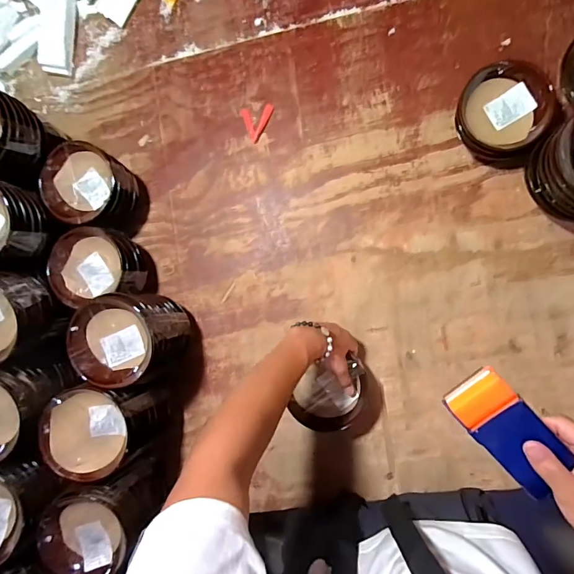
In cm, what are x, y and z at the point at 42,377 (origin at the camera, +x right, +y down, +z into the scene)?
(-40.9, 15.1, 66.8)

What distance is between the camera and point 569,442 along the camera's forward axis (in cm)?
38.8

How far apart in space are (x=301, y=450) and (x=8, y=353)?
1.736ft

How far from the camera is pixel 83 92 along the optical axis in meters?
0.842

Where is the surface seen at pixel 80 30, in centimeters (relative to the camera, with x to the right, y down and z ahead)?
(-43.3, -53.8, 83.6)

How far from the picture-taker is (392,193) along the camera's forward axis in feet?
2.432

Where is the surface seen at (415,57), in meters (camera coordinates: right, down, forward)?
(0.239, -0.426, 0.744)

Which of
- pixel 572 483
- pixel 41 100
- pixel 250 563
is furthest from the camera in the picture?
pixel 41 100

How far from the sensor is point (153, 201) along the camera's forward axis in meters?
0.811

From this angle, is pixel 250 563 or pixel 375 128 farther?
pixel 375 128

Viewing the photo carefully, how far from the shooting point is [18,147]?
640mm

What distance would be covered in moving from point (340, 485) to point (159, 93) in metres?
0.848

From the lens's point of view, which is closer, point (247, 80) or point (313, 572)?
point (313, 572)

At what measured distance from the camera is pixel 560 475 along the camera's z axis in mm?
371

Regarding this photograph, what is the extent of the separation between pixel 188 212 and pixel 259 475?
53.4 cm

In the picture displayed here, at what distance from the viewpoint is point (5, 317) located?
0.608 metres

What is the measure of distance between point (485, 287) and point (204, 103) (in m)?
0.643

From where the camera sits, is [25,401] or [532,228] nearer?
[25,401]

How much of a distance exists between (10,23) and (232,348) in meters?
0.838

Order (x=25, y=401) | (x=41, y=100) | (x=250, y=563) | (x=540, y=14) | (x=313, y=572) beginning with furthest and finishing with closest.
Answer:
1. (x=41, y=100)
2. (x=540, y=14)
3. (x=25, y=401)
4. (x=313, y=572)
5. (x=250, y=563)

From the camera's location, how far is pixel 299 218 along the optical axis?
766 millimetres

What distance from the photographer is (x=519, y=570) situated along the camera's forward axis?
47.0 centimetres

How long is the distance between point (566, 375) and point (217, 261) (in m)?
0.667
